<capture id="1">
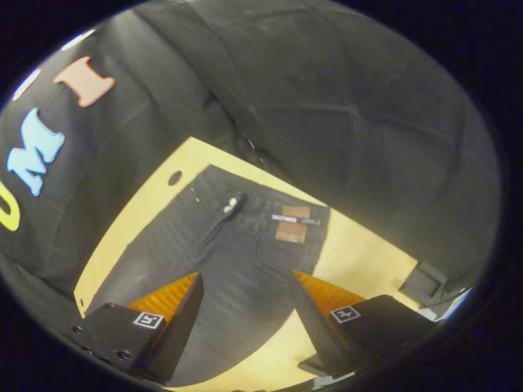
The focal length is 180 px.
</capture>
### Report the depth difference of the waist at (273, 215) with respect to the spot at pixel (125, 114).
-0.140m

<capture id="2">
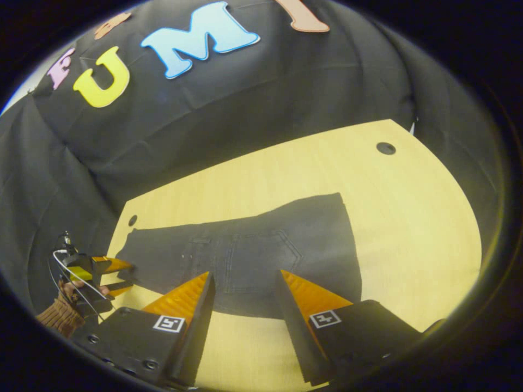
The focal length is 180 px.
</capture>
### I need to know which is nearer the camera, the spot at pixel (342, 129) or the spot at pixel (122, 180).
the spot at pixel (342, 129)

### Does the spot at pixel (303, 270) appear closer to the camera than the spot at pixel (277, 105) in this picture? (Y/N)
Y

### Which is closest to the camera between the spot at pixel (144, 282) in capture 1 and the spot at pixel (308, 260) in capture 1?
the spot at pixel (308, 260) in capture 1

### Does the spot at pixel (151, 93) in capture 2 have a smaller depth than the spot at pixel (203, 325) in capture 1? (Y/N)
N

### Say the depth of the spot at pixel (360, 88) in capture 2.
0.427m

